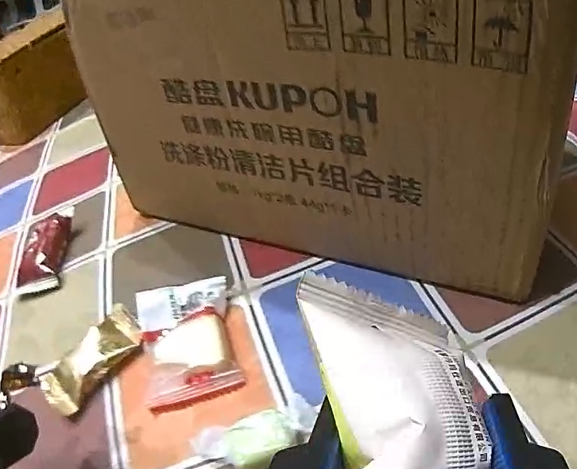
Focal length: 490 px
Question: Depth reading at the brown cardboard box at pixel (331, 110)? In cm, please.
Answer: Roughly 17.3 centimetres

Question: Looking at this photo, what's the depth of the surface at (15, 427)? In cm, please.
Answer: Roughly 13.6 centimetres

Question: What's the distance to the surface at (398, 354) from the camera position? In cm, please.
Answer: Roughly 10.5 centimetres

Question: Could you check if the surface at (64, 312) is closer to the camera than 40 centimetres? (Y/N)
Answer: Y

Question: Quick one: the surface at (238, 102) or the surface at (37, 31), which is farther out from the camera?
Answer: The surface at (37, 31)

Question: From where this photo was taken, how far away is the surface at (476, 28)? In cm, please.
Answer: Roughly 12.5 centimetres

Question: How far do you reckon the brown cardboard box at pixel (331, 110) is from the surface at (476, 28)? In cm, please.
Answer: Roughly 6.3 centimetres

Question: Looking at this photo, what's the depth of the surface at (169, 202)? In cm, please.
Answer: Roughly 27.1 centimetres

